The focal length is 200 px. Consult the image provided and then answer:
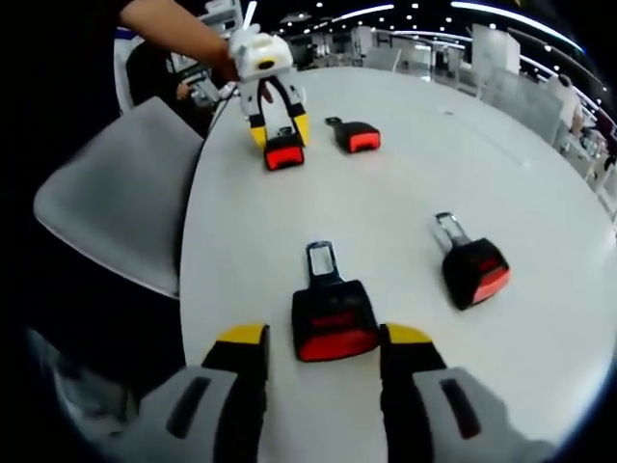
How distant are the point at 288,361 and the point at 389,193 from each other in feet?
0.606

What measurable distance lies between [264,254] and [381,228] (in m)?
0.107

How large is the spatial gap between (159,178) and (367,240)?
1.000 ft

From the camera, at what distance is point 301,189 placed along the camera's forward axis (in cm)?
22.6

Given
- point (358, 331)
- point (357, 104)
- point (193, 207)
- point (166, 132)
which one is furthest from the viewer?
point (357, 104)

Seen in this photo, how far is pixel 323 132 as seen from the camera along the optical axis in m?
0.321

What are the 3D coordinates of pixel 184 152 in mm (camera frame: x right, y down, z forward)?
(-273, -174, 336)

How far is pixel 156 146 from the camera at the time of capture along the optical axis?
0.251 meters

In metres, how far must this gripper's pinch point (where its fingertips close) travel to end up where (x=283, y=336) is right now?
0.029

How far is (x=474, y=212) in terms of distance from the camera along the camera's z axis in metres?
0.175

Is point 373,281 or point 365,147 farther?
point 365,147

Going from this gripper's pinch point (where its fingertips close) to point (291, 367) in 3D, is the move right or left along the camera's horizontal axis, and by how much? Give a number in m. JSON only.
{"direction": "left", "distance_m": 0.020}

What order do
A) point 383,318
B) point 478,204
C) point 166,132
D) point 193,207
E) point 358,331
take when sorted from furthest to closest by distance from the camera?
point 166,132, point 193,207, point 478,204, point 383,318, point 358,331

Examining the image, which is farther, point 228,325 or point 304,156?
point 304,156

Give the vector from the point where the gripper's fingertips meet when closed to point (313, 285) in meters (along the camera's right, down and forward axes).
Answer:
(-0.005, -0.026, 0.019)

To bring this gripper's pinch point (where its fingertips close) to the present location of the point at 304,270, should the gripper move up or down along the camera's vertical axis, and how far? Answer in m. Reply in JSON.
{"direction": "up", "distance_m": 0.034}

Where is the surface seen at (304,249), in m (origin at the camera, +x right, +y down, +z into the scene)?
(-0.010, 0.011, 0.175)

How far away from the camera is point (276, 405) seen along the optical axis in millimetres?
99

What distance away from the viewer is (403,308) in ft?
0.432

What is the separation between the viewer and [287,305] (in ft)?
0.478

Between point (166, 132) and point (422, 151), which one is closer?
point (422, 151)

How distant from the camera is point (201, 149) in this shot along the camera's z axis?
404 millimetres

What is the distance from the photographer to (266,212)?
0.210 m

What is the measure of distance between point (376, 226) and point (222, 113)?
718mm

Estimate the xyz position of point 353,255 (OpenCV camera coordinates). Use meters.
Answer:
(0.031, 0.016, 0.165)

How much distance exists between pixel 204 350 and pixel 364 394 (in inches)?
4.87

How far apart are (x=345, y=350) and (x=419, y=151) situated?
280 mm
